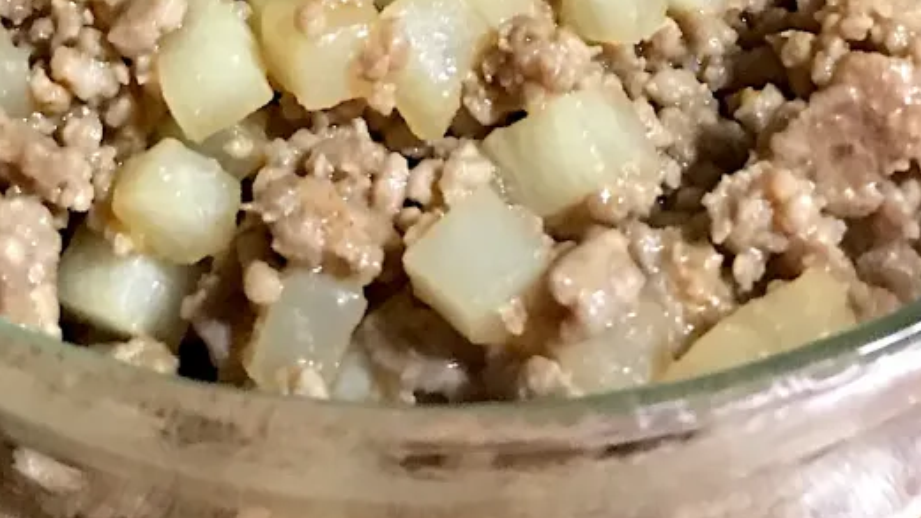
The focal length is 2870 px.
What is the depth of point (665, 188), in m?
0.264
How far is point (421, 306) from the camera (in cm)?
25.3
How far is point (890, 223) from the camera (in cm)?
25.9
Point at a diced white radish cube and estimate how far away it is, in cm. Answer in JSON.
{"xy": [769, 326], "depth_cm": 24.6}
